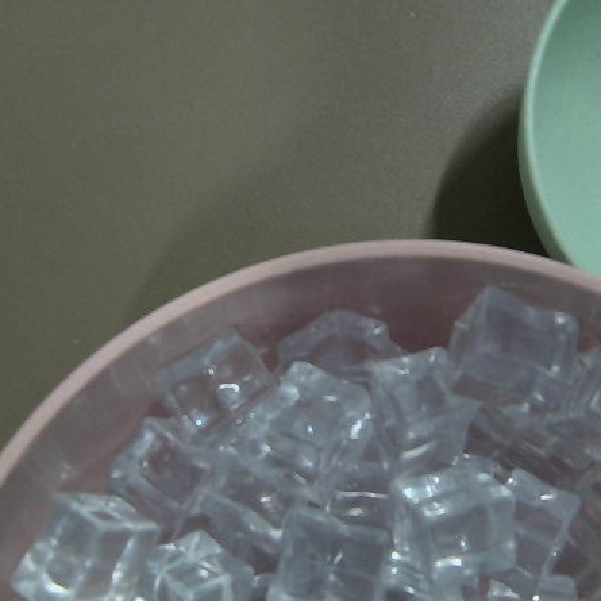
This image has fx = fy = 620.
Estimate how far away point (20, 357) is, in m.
0.221
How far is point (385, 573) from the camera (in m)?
0.153
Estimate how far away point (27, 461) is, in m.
0.149
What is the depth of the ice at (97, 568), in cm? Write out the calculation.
True size ≈ 2.6 cm
Edge pixels: (39, 538), (134, 587)
Size in the image = sqrt((134 - 39)^2 + (587 - 538)^2) = 107 px
Depth = focal length * true size / size in the image = 620 * 2.6 / 107 = 15.1 cm
